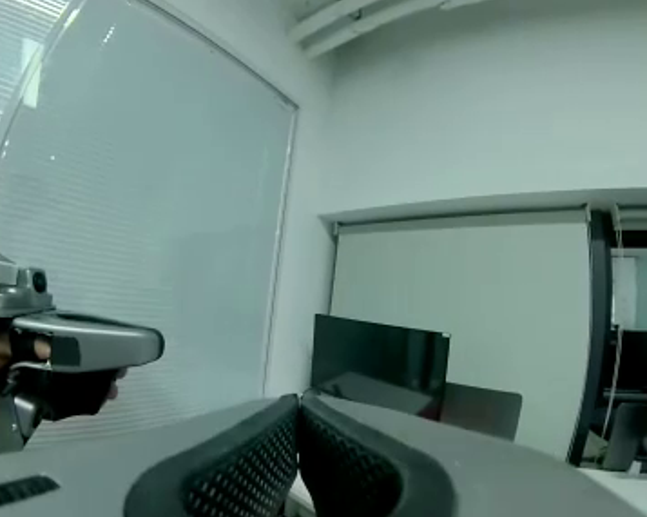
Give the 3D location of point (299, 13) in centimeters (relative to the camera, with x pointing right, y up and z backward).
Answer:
(-12.4, 169.8, -152.4)

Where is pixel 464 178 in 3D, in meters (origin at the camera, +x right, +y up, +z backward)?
(0.676, 0.376, -1.219)

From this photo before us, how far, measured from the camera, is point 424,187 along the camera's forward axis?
132.8 cm

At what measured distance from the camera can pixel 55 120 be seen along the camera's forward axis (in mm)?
603

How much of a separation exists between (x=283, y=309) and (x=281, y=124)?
1052 millimetres

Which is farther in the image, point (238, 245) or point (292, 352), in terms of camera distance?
point (292, 352)

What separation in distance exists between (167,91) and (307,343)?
4.877 feet

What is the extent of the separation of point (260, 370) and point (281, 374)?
0.496ft

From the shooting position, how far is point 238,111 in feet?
4.016

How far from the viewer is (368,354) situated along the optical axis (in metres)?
1.134

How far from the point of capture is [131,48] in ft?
2.556

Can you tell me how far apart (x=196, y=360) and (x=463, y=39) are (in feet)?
7.380

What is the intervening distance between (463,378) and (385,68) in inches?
74.60

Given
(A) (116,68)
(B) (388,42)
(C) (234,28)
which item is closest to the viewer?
(A) (116,68)

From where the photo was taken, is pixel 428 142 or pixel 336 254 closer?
pixel 428 142

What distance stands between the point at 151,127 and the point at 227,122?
38.4cm

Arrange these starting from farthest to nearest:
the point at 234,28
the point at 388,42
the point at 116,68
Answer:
the point at 388,42 > the point at 234,28 > the point at 116,68

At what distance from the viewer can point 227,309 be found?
1181mm

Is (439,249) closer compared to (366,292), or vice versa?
(439,249)

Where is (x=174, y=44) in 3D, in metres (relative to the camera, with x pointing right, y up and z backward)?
(-0.638, 0.962, -0.927)

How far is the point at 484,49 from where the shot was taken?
1236 millimetres

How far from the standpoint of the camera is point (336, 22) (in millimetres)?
1480

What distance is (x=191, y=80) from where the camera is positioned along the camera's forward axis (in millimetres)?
1009
